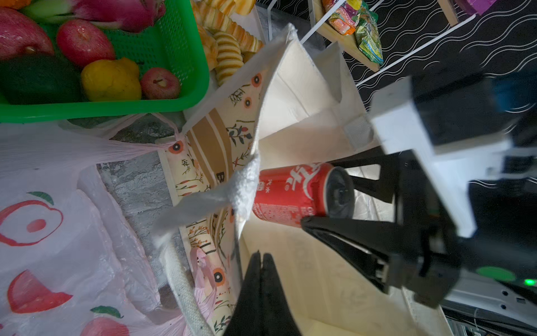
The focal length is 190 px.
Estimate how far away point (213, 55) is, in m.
0.37
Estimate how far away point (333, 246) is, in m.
0.17
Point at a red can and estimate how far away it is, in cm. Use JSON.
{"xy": [290, 195], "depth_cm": 19.0}
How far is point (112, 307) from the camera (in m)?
0.25
